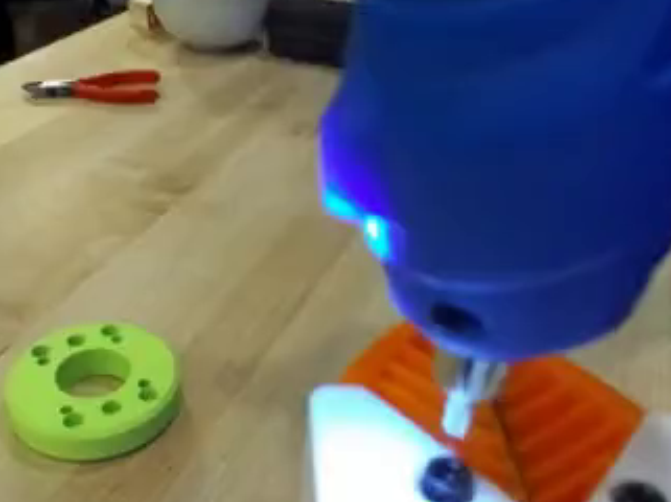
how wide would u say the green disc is 0.085 metres
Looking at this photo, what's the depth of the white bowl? 0.819 metres
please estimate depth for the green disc 0.365 metres
